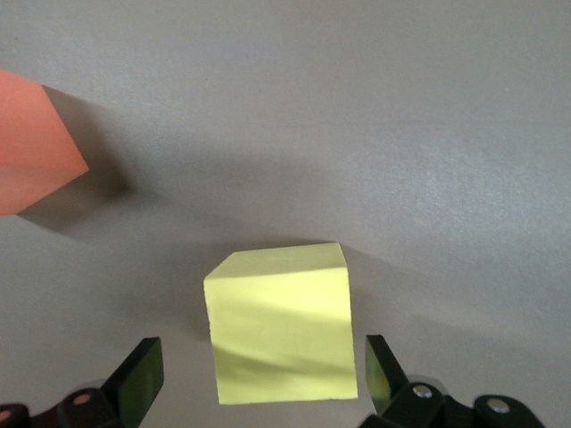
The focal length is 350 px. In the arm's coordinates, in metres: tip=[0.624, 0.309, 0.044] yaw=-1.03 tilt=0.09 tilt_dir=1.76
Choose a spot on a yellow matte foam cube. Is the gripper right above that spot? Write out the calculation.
Yellow matte foam cube: pixel (278, 302)
Spot straight below the gripper: (264, 340)
Gap right in the picture ≈ 0.009 m
Gap up in the picture ≈ 0.025 m
Picture right, in the arm's axes = (cos(yaw), sin(yaw)) = (cos(-1.03), sin(-1.03)) = (0.515, -0.857)
Picture up, in the arm's axes = (-sin(yaw), cos(yaw)) = (0.857, 0.515)
Move = gap right × picture right + gap up × picture up = 0.009 × (0.515, -0.857) + 0.025 × (0.857, 0.515) = (0.026, 0.005) m
New position = tip + move = (0.624, 0.309) + (0.026, 0.005) = (0.650, 0.314) m
Length of the move = √(0.026² + 0.005²) = 0.026 m
Lined up (within 0.02 m)? 0.026 ≥ 0.02, so no
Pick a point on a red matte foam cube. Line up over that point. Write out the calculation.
Red matte foam cube: pixel (40, 156)
Spot straight below the gripper: (264, 340)
Gap right in the picture ≈ -0.115 m
Gap up in the picture ≈ 0.091 m
Picture right, in the arm's axes = (cos(yaw), sin(yaw)) = (cos(-1.03), sin(-1.03)) = (0.515, -0.857)
Picture up, in the arm's axes = (-sin(yaw), cos(yaw)) = (0.857, 0.515)
Move = gap right × picture right + gap up × picture up = -0.115 × (0.515, -0.857) + 0.091 × (0.857, 0.515) = (0.019, 0.145) m
New position = tip + move = (0.624, 0.309) + (0.019, 0.145) = (0.643, 0.454) m
Length of the move = √(0.019² + 0.145²) = 0.146 m
Already lined up (within 0.02 m)? 0.146 ≥ 0.02, so no
